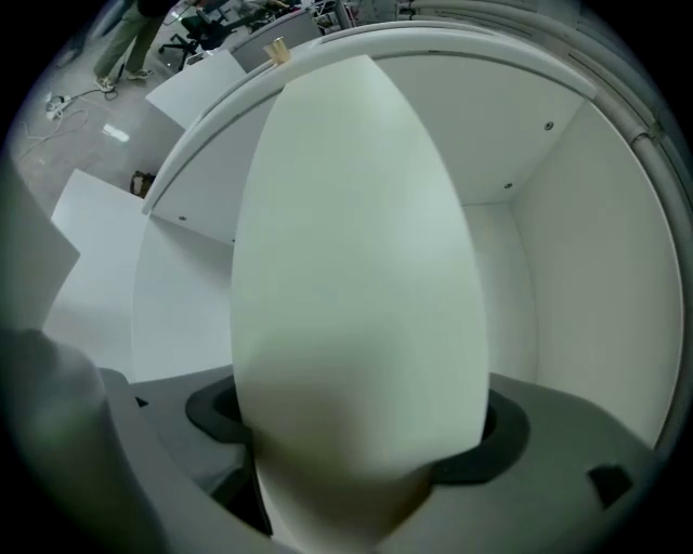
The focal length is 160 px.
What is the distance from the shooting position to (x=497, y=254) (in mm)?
161

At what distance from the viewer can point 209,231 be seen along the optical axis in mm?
248

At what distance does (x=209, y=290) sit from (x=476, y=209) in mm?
494

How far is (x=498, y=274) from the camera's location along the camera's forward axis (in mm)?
157

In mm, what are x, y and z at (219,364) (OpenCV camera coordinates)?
(-261, 178, 259)

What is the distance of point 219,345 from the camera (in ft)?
0.87

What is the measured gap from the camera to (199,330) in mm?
259

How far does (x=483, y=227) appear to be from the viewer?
0.565 feet

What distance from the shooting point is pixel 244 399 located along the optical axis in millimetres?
56

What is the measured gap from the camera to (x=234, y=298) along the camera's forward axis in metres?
0.06

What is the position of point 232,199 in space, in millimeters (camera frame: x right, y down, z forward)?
(-157, -106, 184)

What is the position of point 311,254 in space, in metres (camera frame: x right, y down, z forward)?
(-0.014, -0.008, 0.060)

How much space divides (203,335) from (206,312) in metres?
0.05

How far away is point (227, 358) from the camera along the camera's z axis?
253 mm

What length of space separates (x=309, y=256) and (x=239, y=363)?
55 millimetres
